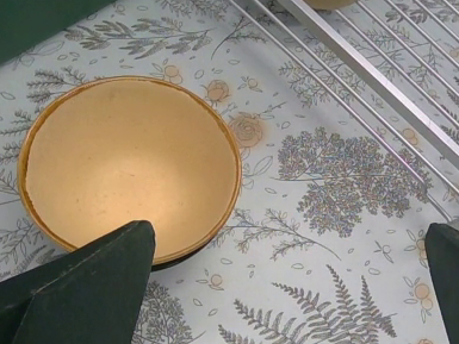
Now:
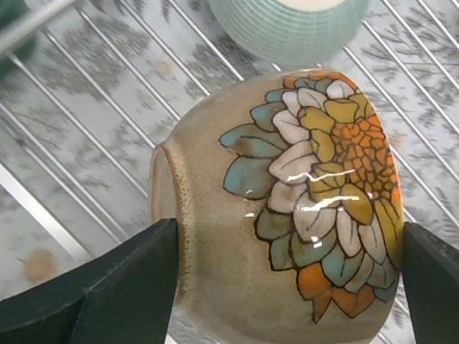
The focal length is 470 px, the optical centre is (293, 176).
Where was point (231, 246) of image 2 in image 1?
out of view
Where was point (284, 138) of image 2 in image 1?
out of view
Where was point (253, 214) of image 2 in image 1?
out of view
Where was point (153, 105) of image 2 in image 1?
out of view
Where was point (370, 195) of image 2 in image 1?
out of view
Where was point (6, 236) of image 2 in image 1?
[195, 67]
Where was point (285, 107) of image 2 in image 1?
out of view
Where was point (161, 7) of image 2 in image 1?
out of view
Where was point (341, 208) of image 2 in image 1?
out of view
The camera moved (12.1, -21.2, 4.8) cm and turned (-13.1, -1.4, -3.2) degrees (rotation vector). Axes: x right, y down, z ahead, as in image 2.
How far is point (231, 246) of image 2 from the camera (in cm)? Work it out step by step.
Match in image 1: out of view, so can't triangulate
Depth ~ 13.2 cm
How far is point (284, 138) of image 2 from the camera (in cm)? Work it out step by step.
Match in image 1: out of view, so can't triangulate
Depth ~ 14.0 cm
